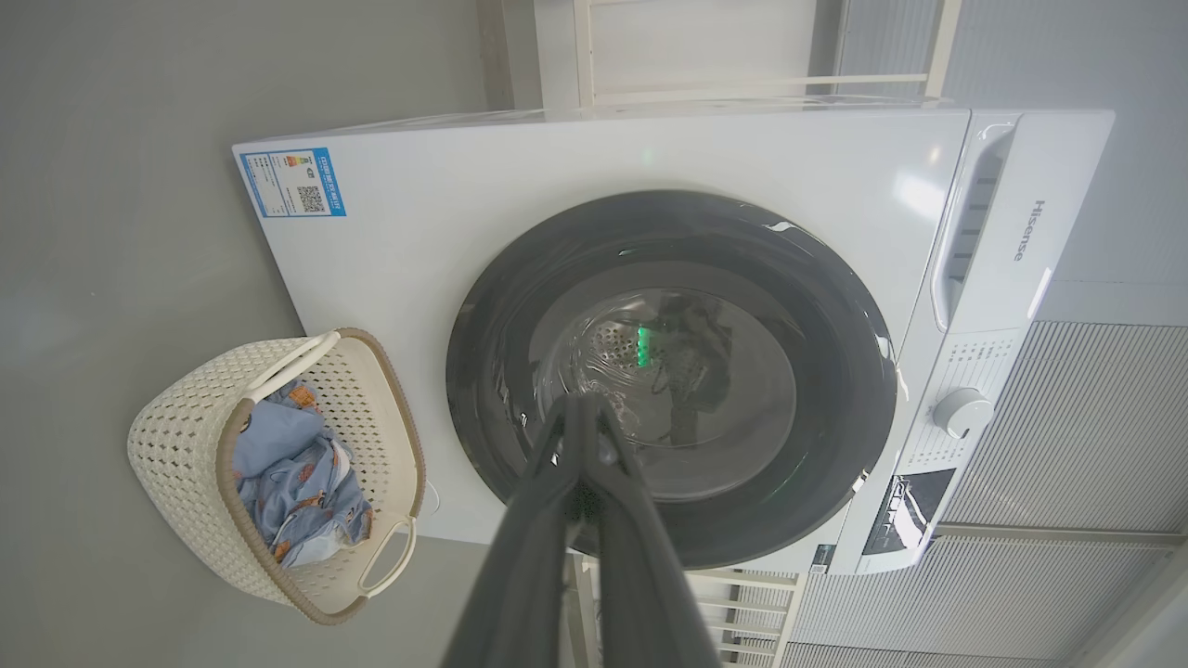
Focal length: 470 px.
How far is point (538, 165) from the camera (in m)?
0.419
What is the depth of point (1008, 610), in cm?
152.6
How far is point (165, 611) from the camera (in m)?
0.404
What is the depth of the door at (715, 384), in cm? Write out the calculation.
Actual size ≈ 44.6 cm
Edges: (466, 295), (882, 444)
Apparent size = √((882 - 466)² + (444 - 295)²) = 442 px
Depth = focal length × actual size / apparent size = 470 × 44.6 / 442 = 47.4 cm
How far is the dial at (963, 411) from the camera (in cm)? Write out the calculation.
Actual size ≈ 5.2 cm
Edges: (947, 434), (978, 391)
Apparent size = √((978 - 947)² + (434 - 391)²) = 53 px
Depth = focal length × actual size / apparent size = 470 × 5.2 / 53 = 46.1 cm
